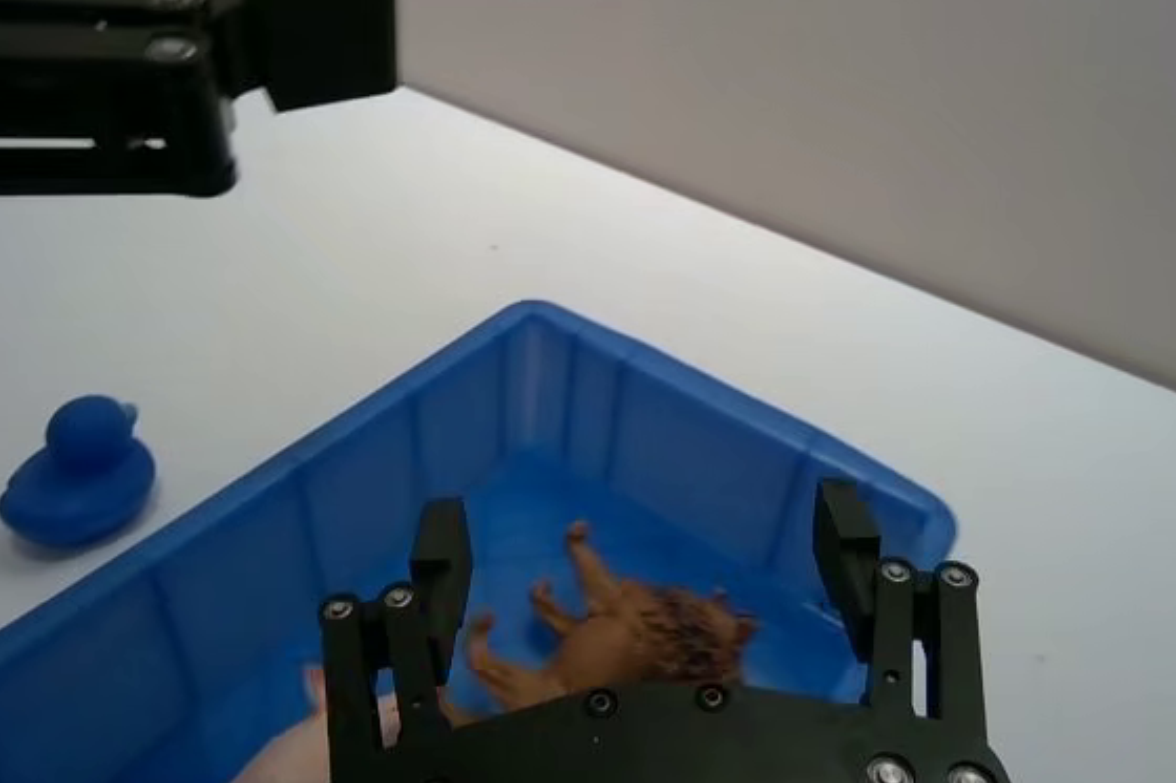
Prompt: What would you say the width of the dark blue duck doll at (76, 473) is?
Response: Around 1.6 in.

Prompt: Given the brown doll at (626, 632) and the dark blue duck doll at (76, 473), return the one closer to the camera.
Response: The brown doll.

